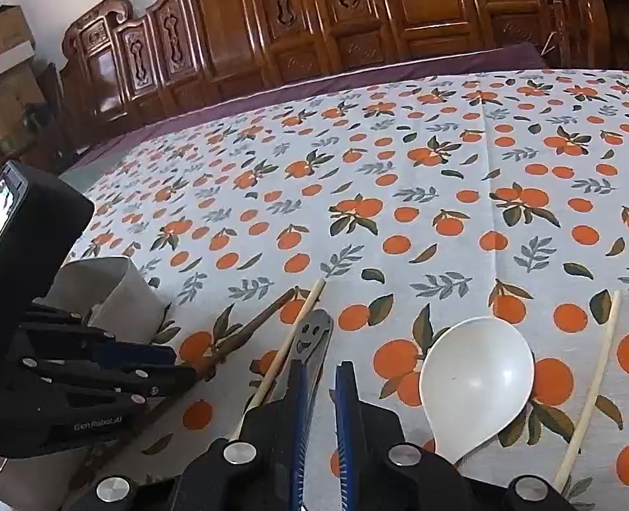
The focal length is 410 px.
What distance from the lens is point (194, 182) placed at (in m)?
0.524

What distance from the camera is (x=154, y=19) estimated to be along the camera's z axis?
4.498 ft

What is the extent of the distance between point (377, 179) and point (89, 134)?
1.962 m

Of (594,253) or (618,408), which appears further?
(594,253)

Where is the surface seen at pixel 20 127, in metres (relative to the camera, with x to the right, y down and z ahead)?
(-1.463, -0.656, 1.571)

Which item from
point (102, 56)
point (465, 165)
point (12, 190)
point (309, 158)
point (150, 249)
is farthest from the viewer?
point (102, 56)

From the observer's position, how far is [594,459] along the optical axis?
0.134 metres

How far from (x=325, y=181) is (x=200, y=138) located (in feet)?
1.258

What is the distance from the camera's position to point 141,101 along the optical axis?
1.581 meters

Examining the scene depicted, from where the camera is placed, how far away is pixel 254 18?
48.96 inches

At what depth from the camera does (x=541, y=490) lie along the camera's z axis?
6.0 centimetres

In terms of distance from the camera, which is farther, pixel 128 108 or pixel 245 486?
pixel 128 108

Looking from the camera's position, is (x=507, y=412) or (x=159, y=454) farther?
(x=159, y=454)

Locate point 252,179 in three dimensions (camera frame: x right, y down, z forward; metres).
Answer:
(-0.072, -0.088, 0.464)

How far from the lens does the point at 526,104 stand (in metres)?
0.421

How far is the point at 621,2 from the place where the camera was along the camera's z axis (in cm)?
51.6

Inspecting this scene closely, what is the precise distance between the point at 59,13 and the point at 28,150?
732 mm

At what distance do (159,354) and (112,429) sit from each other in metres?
0.094

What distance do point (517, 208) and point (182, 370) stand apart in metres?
0.262

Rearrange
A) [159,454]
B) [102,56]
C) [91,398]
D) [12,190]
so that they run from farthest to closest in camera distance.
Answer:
[102,56] → [159,454] → [91,398] → [12,190]

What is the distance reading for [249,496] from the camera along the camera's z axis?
0.225 feet

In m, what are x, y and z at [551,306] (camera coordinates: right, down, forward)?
(0.138, 0.028, 0.208)

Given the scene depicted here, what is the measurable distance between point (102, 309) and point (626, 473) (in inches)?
12.53
